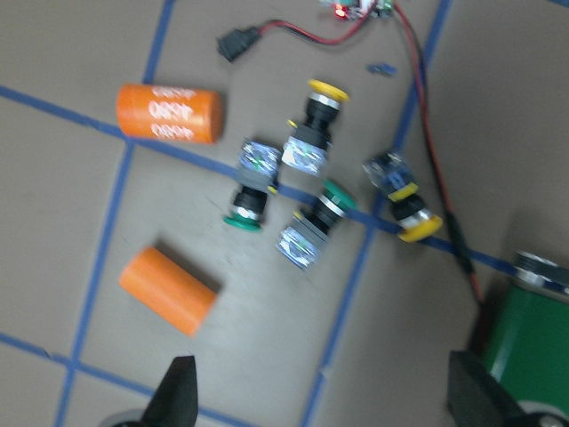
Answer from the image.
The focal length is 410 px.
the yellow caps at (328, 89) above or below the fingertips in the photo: Above.
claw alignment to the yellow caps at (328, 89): 0.9 inches right, 5.7 inches up.
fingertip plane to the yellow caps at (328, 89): 8.8 inches.
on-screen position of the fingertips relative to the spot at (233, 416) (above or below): Above.
